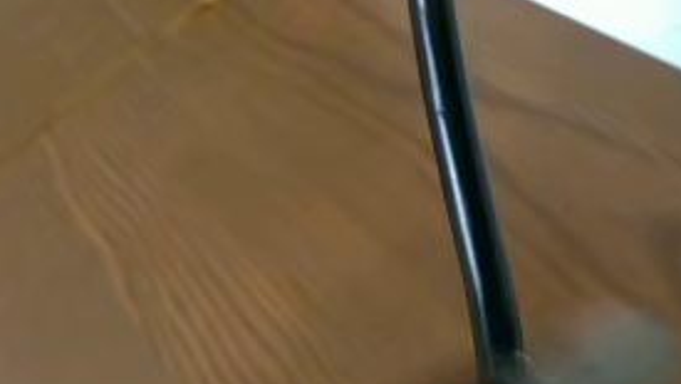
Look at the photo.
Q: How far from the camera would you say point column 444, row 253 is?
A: 467 millimeters
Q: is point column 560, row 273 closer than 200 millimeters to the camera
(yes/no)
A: no
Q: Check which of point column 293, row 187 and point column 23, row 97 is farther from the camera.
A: point column 23, row 97
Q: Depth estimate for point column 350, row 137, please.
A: 574 millimeters
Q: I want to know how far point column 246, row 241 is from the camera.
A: 554 millimeters
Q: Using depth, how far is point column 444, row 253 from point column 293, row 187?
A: 140 millimeters
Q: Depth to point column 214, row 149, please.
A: 635 millimeters
